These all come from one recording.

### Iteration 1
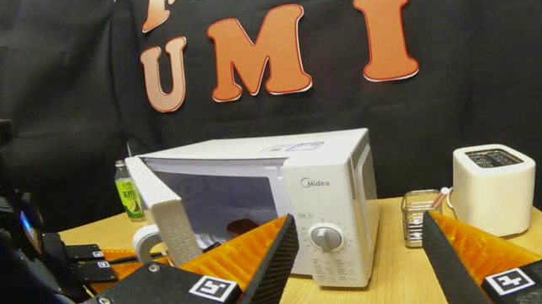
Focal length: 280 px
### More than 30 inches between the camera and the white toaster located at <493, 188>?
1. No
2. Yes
1


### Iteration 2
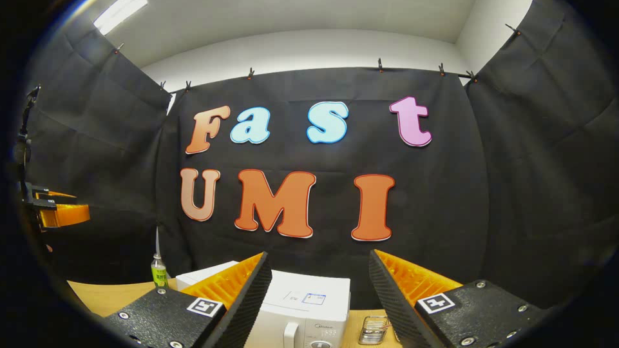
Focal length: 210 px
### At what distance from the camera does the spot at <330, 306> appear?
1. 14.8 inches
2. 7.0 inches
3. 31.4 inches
1

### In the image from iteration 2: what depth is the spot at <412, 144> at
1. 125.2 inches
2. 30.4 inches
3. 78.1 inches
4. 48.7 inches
2

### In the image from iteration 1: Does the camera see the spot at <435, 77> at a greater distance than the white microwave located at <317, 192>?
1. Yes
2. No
1

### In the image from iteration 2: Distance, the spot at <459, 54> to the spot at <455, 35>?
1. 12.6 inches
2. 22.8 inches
1

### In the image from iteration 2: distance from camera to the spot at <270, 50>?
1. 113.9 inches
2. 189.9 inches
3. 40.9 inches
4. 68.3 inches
4

